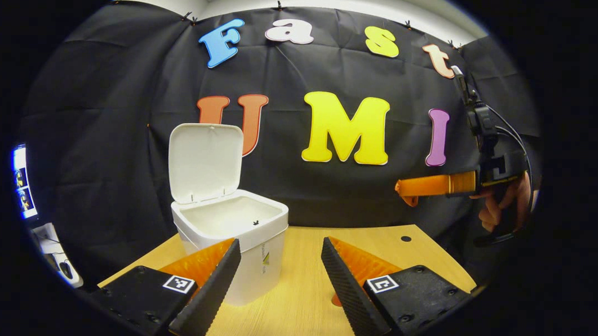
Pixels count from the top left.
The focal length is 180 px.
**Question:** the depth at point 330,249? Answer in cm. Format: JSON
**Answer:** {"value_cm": 12.3}

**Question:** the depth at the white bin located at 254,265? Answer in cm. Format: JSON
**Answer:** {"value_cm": 28.9}

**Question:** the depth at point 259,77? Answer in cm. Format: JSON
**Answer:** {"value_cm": 62.9}

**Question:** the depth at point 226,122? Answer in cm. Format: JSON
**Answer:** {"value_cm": 65.3}

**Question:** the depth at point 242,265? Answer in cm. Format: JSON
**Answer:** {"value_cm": 26.0}

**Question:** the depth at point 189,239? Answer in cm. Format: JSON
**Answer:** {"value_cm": 25.2}

